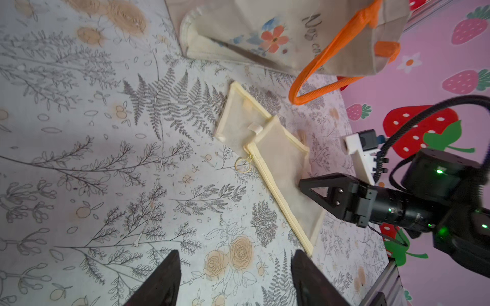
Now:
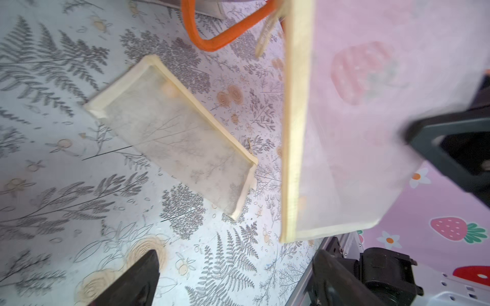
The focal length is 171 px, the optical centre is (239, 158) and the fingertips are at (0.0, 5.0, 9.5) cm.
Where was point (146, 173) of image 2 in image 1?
[245, 187]
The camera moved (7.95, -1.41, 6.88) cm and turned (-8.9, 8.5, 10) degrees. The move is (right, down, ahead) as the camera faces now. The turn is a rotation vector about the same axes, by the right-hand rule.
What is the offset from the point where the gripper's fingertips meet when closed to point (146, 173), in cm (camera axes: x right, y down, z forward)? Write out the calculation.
Same point in image 1: (245, 187)
Lens distortion: small
With the camera's turn undone = (245, 187) rotated by (8.9, -8.5, -10) degrees = (222, 161)
Shift in x = 222 - 146 = 76 px
Pixels from centre = 222 - 239 = -17 px
Depth = (focal length * move right - pixels from centre * move ahead) / shift = (171 * 7.95 - (-17) * 6.88) / 76 = (1359.45 - (-116.96)) / 76 = 1476.41 / 76 = 19.4 cm
Right of the camera ~ -10.5 cm
Down from the camera ~ 1.5 cm
From the fingertips = (right, down, depth) - fingertips = (-10.5, 1.5, 19.4) - (0.0, 5.0, 9.5) = (-10.5, -3.5, 9.9) cm
Would the fingertips close on that exact spot? no
